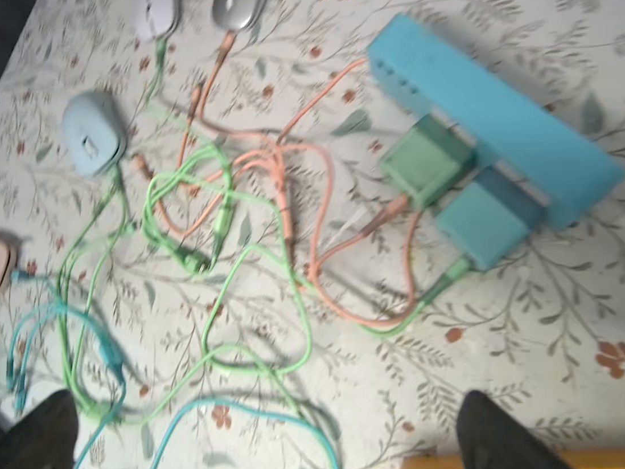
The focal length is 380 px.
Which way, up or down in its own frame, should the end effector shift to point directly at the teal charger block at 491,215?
Down
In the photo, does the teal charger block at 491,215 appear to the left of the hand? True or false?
False
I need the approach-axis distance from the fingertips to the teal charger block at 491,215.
Approximately 13.7 cm
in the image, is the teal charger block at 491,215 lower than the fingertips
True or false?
False
